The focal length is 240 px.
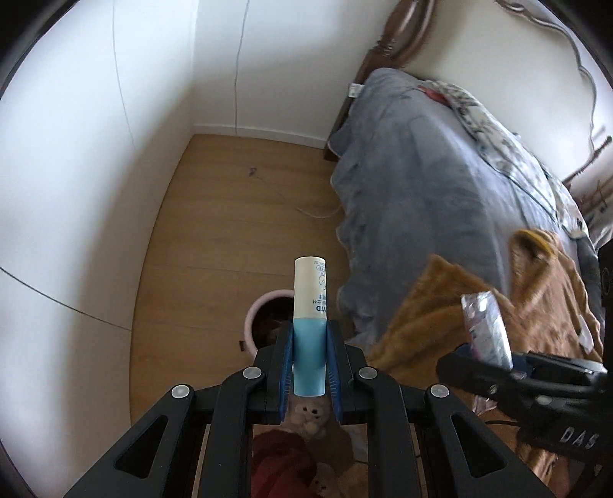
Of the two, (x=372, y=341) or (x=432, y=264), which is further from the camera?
(x=372, y=341)

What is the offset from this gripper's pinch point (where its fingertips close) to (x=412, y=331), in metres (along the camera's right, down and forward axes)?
(0.148, 0.061, 0.170)

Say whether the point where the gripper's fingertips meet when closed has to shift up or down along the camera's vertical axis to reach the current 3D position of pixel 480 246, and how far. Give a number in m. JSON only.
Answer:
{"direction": "up", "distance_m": 0.060}

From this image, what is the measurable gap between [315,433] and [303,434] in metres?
0.040

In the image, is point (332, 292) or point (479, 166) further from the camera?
point (332, 292)

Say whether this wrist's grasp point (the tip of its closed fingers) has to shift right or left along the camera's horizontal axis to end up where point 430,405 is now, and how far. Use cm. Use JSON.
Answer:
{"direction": "right", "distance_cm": 3.9}

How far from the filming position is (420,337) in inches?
11.25

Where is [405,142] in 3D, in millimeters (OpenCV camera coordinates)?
(197, -248, 401)

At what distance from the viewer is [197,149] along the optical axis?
2.791 feet

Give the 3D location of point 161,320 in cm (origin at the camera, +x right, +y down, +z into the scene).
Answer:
(-43.0, 16.5, 57.3)

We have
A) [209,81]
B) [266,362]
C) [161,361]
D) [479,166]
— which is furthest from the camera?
[209,81]

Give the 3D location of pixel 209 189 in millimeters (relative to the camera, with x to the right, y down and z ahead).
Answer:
(-368, -277, 787)

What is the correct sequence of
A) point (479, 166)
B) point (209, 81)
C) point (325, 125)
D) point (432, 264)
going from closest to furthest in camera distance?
point (432, 264) → point (479, 166) → point (209, 81) → point (325, 125)

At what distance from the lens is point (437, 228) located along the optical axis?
31.9 centimetres

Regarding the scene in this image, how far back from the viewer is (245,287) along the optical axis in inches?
27.00

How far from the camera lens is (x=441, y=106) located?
1.502 feet

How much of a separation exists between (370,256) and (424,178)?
211 millimetres

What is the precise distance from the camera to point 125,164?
1.347ft

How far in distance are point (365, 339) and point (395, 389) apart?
440 mm

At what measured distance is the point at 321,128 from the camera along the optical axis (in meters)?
0.945

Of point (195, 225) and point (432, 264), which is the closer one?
point (432, 264)

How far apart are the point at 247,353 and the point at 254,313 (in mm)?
232

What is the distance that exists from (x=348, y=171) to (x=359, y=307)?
39.6cm

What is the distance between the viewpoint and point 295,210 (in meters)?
0.846

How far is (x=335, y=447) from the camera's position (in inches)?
21.14

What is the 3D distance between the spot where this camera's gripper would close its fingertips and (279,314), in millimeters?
482

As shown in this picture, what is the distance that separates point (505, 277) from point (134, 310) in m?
0.868
